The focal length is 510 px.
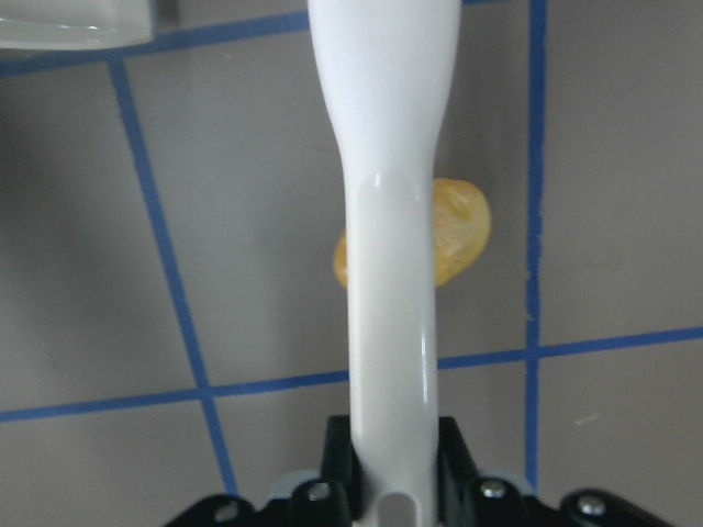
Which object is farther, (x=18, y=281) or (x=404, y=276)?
(x=18, y=281)

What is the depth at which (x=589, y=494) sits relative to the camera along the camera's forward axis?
107 millimetres

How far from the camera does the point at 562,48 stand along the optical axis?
0.942ft

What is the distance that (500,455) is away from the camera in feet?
1.300

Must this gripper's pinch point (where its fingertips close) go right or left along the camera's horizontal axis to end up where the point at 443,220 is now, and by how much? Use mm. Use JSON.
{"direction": "right", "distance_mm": 35}

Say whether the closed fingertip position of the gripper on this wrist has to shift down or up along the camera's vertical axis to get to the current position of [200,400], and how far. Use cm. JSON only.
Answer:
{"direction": "down", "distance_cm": 4.1}

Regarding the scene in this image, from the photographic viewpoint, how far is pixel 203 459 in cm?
39.5

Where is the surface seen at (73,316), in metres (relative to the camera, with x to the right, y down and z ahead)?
(-0.191, 0.035, 0.347)

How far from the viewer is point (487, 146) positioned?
307 millimetres

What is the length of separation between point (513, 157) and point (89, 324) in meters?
0.301

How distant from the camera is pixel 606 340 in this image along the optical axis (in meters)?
0.359

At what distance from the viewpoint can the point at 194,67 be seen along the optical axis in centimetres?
28.9

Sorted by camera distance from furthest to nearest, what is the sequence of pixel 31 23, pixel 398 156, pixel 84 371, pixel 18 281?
pixel 84 371 → pixel 18 281 → pixel 31 23 → pixel 398 156

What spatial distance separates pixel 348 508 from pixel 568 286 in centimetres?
27.5

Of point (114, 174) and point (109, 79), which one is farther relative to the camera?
point (114, 174)

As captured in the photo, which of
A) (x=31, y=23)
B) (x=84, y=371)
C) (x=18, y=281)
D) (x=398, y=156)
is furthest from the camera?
(x=84, y=371)

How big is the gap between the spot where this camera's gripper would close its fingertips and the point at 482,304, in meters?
0.204

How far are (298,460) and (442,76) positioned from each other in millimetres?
336

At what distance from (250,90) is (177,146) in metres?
0.056

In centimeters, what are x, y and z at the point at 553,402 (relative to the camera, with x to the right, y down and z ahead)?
(14.8, 10.2, 37.8)

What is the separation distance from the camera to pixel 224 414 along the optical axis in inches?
14.93

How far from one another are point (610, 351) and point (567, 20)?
22.3cm

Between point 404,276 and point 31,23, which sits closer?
point 404,276

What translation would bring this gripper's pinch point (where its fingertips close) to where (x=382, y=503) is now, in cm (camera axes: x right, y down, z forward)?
(-0.5, 0.3, -3.0)

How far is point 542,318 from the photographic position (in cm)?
35.2

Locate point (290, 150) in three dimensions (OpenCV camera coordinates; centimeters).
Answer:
(-3.8, -6.9, 30.7)
